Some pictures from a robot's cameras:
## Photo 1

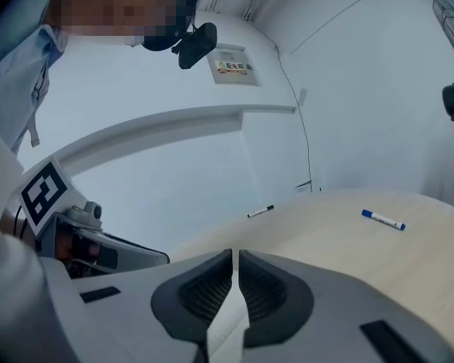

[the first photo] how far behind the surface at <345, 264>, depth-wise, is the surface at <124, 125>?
54.1 cm
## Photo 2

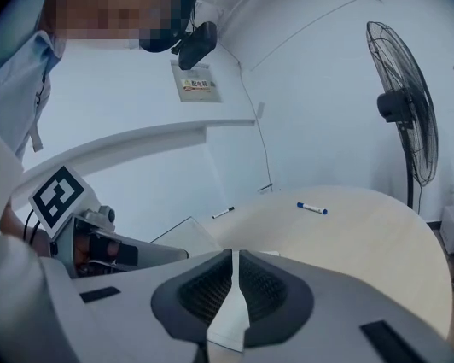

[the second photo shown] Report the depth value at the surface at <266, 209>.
58.6 cm
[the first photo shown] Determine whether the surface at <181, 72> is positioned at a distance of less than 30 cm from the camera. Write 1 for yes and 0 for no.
0
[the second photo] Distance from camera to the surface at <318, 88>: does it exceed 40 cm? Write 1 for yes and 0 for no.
1
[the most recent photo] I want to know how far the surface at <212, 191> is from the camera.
125.3 cm
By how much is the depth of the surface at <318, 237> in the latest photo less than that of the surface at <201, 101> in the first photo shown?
58.4 cm
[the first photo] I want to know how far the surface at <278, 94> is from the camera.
112.9 cm
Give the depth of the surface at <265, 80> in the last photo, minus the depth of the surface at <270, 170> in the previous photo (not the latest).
19.3 cm
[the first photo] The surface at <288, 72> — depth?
115.4 cm
